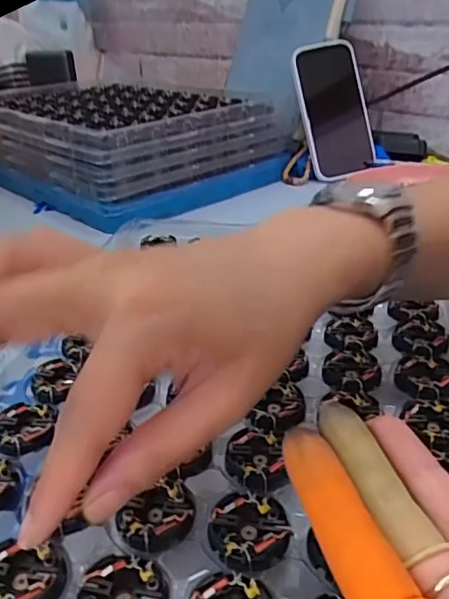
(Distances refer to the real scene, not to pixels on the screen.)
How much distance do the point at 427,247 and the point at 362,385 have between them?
0.078 m

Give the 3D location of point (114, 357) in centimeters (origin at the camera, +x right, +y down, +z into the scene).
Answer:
(-3.4, 1.8, 16.7)

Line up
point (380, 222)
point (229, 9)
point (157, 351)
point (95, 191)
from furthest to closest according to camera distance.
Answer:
point (229, 9)
point (95, 191)
point (380, 222)
point (157, 351)

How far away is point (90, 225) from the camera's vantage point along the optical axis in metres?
0.542

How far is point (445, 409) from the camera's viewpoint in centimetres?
27.1

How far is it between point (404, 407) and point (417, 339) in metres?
0.068

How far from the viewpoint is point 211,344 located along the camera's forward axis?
178 mm

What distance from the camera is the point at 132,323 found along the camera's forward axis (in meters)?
0.166

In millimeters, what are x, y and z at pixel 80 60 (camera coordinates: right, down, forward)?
(-275, -455, 1051)

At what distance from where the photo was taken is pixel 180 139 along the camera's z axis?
55.5 centimetres

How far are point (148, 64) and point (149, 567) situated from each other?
99.2cm

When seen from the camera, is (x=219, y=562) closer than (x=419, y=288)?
Yes

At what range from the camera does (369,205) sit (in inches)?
9.09

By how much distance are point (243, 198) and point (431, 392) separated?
374 millimetres

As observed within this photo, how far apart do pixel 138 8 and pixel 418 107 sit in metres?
0.578

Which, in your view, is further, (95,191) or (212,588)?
(95,191)

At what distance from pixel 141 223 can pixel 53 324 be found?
325mm

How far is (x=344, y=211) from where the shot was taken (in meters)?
0.235

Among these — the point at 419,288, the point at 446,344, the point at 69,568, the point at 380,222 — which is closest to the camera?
the point at 69,568

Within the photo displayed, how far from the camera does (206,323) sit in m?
0.177

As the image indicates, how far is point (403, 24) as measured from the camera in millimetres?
690

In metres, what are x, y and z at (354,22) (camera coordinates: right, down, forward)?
(0.165, -0.352, 0.707)

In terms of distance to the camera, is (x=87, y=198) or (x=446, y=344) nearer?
(x=446, y=344)
